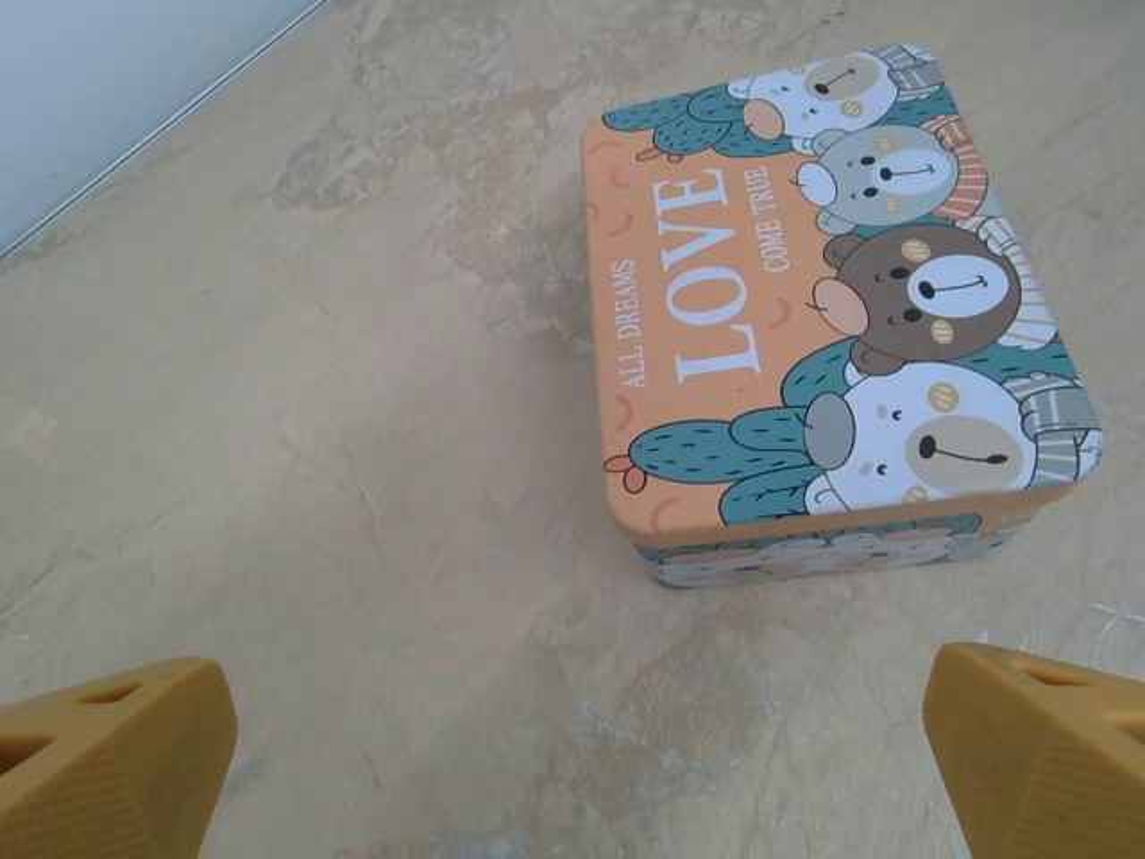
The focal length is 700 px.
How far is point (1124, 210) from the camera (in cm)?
28.0
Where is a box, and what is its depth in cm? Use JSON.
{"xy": [841, 389], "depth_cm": 19.7}
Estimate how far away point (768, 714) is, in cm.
23.0
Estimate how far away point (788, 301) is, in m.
0.21
